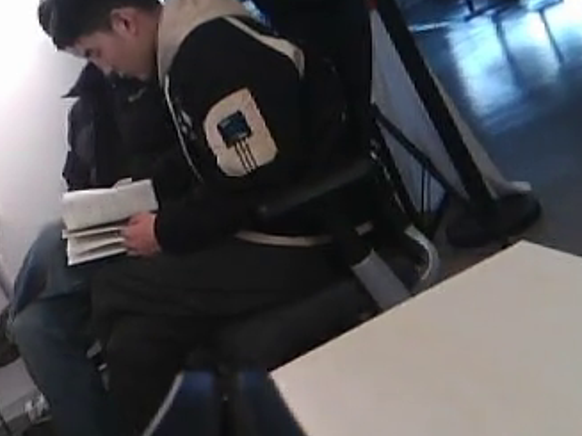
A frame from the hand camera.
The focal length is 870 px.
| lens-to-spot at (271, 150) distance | 1.72 meters. |
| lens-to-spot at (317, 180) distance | 1.68 meters. |
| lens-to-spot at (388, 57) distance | 3.13 meters. |
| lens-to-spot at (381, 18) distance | 3.05 meters. |
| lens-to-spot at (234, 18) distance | 1.78 meters. |
